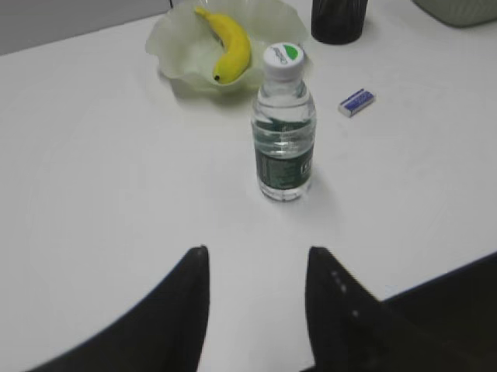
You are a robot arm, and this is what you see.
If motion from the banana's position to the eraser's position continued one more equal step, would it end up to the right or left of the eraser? Right
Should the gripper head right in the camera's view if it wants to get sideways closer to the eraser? Yes
